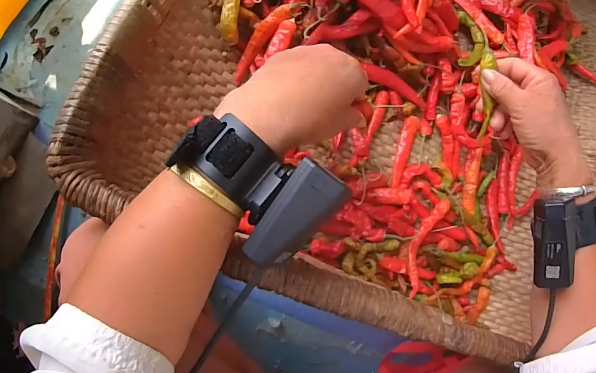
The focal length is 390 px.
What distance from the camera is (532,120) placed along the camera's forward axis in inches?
10.81

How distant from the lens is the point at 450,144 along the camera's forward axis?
0.422 m

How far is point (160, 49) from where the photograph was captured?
326mm

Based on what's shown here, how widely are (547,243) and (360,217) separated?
0.633 ft

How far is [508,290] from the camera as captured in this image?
41.9 cm

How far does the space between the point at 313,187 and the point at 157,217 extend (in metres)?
0.090

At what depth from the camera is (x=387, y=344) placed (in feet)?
2.393

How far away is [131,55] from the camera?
0.287 metres

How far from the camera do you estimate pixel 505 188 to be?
1.449 feet

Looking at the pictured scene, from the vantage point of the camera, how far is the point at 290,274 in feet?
0.953

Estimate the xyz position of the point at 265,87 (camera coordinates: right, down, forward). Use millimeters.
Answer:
(-21, -60, 235)

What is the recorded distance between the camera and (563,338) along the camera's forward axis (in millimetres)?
257

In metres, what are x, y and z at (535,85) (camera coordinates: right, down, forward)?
(0.198, -0.086, 0.281)

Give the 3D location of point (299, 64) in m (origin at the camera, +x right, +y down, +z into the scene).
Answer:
(0.000, -0.081, 0.253)
